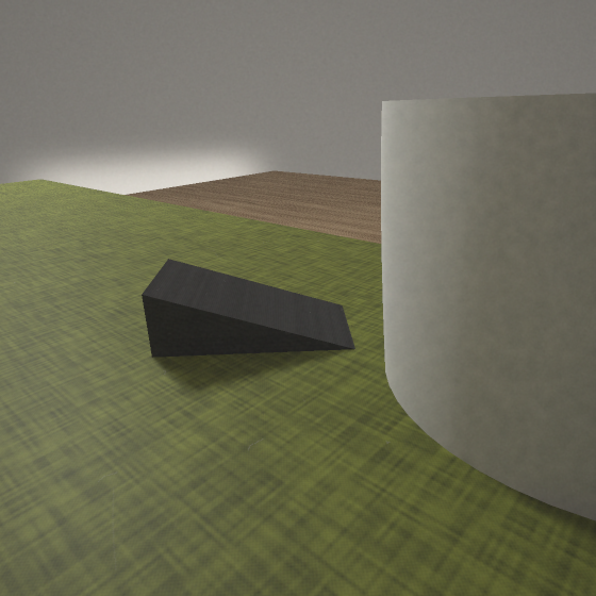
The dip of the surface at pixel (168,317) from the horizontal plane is 90°.
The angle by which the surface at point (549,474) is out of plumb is 4°.
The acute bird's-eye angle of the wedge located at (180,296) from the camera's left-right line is 2°.
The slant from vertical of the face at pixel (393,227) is 3°.
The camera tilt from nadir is 68°.
